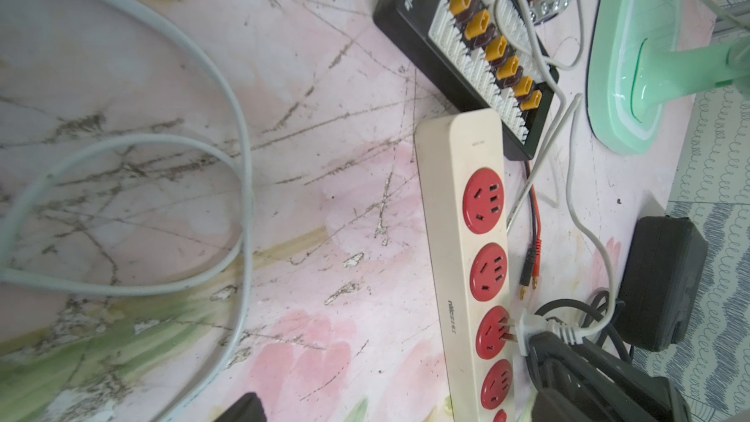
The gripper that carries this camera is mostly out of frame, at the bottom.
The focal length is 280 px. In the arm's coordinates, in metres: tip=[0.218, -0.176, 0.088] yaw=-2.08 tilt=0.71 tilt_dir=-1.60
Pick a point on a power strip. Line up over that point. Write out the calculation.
Power strip: at (464, 263)
Where the gripper would land: (317, 327)
Error right in the picture: about 0.082 m
Error up in the picture: about 0.029 m
Picture right, in the arm's axes = (cos(yaw), sin(yaw)) = (cos(-2.08), sin(-2.08)) = (-0.487, -0.873)
Picture up, in the arm's axes = (-sin(yaw), cos(yaw)) = (0.873, -0.487)
Move = error right * picture right + error up * picture up = 0.082 * (-0.487, -0.873) + 0.029 * (0.873, -0.487) = (-0.015, -0.086) m
Target = tip + move = (0.218, -0.176) + (-0.015, -0.086) = (0.203, -0.262) m
Length of the move = sqrt((-0.015)^2 + (-0.086)^2) = 0.087 m
Lined up before moving (within 0.02 m)? 0.087 >= 0.02, so no
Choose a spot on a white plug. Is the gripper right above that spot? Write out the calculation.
White plug: at (533, 328)
Where the gripper would land: (317, 327)
Error right in the picture: about 0.126 m
Error up in the picture: about -0.015 m
Picture right, in the arm's axes = (cos(yaw), sin(yaw)) = (cos(-2.08), sin(-2.08)) = (-0.487, -0.873)
Picture up, in the arm's axes = (-sin(yaw), cos(yaw)) = (0.873, -0.487)
Move = error right * picture right + error up * picture up = 0.126 * (-0.487, -0.873) + (-0.015) * (0.873, -0.487) = (-0.074, -0.103) m
Target = tip + move = (0.218, -0.176) + (-0.074, -0.103) = (0.144, -0.279) m
Length of the move = sqrt((-0.074)^2 + (-0.103)^2) = 0.127 m
Lined up (within 0.02 m)? 0.127 >= 0.02, so no
